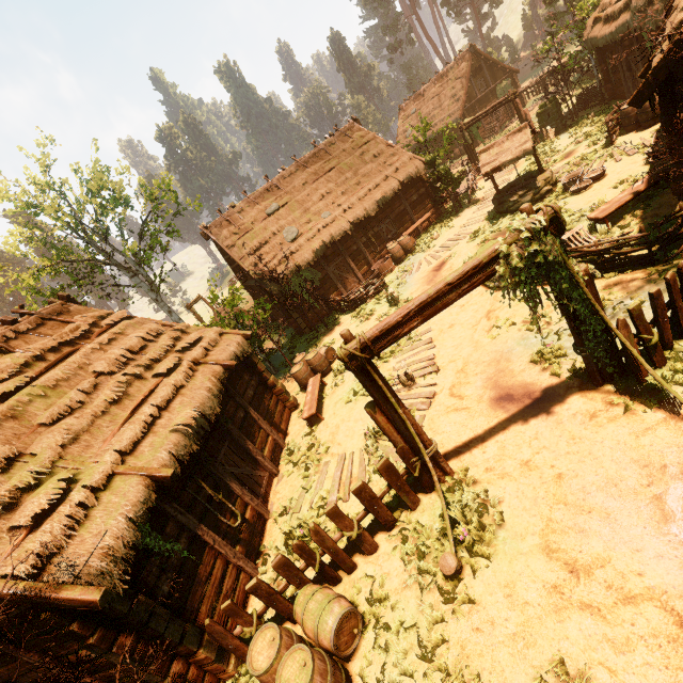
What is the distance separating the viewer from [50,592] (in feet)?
15.2

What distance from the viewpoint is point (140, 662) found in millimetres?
5344

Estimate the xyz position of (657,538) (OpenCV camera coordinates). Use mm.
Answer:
(4162, 2590, 4492)

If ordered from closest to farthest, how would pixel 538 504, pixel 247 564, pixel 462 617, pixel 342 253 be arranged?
pixel 462 617 < pixel 538 504 < pixel 247 564 < pixel 342 253

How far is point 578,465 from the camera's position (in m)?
5.68

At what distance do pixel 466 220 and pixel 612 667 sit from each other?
18396 millimetres

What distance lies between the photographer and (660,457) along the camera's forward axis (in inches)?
199

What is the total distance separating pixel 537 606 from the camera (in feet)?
15.0

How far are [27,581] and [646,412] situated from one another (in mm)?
9637

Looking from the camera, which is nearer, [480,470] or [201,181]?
[480,470]

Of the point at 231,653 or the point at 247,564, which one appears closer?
the point at 231,653

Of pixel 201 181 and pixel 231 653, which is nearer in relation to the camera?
pixel 231 653

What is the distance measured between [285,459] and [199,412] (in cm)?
345

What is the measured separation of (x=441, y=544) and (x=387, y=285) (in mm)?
13019

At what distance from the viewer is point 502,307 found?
33.6 ft

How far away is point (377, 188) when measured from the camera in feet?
66.1

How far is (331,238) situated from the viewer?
19156 mm

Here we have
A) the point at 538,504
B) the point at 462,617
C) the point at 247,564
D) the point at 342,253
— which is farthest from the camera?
the point at 342,253

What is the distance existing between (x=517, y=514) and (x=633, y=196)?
972 centimetres

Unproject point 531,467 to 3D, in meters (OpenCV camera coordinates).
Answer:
(3.40, 2.26, 6.09)

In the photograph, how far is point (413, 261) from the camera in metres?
18.5

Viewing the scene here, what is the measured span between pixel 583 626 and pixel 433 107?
44.8 metres

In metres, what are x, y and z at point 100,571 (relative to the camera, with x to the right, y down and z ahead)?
(-3.61, 3.45, 5.12)
